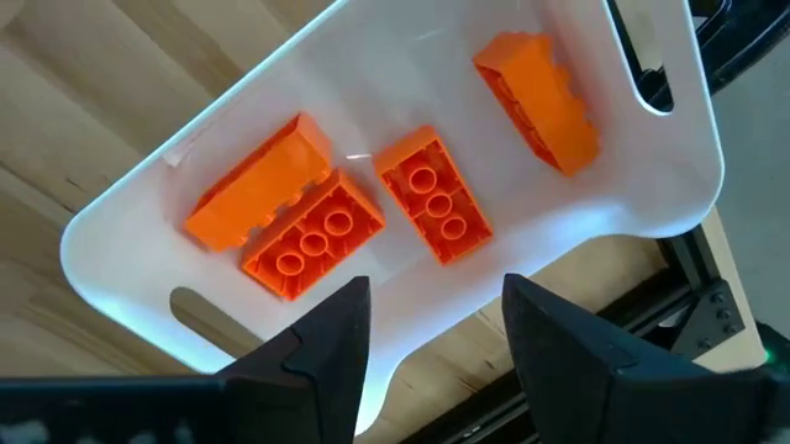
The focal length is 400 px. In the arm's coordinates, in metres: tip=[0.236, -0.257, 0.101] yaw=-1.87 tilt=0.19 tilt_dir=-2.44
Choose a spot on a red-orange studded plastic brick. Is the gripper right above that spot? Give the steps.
Red-orange studded plastic brick: at (415, 167)
Going straight down, the gripper lands at: (396, 180)
Error right in the picture ≈ 0.008 m
Error up in the picture ≈ 0.007 m
Picture right, in the arm's axes = (cos(yaw), sin(yaw)) = (cos(-1.87), sin(-1.87)) = (-0.295, -0.956)
Picture up, in the arm's axes = (-sin(yaw), cos(yaw)) = (0.956, -0.295)
Move = error right × picture right + error up × picture up = 0.008 × (-0.295, -0.956) + 0.007 × (0.956, -0.295) = (0.004, -0.010) m
New position = tip + move = (0.236, -0.257) + (0.004, -0.010) = (0.240, -0.267) m
Distance to move = √(0.004² + (-0.010)²) = 0.011 m
Lined up (within 0.02 m)? 0.011 < 0.02, so yes
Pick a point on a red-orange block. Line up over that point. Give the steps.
Red-orange block: at (522, 75)
Going straight down, the gripper lands at: (396, 180)
Error right in the picture ≈ 0.049 m
Error up in the picture ≈ 0.047 m
Picture right, in the arm's axes = (cos(yaw), sin(yaw)) = (cos(-1.87), sin(-1.87)) = (-0.295, -0.956)
Picture up, in the arm's axes = (-sin(yaw), cos(yaw)) = (0.956, -0.295)
Move = error right × picture right + error up × picture up = 0.049 × (-0.295, -0.956) + 0.047 × (0.956, -0.295) = (0.030, -0.061) m
New position = tip + move = (0.236, -0.257) + (0.030, -0.061) = (0.266, -0.318) m
Distance to move = √(0.030² + (-0.061)²) = 0.068 m
Already lined up (within 0.02 m)? 0.068 ≥ 0.02, so no
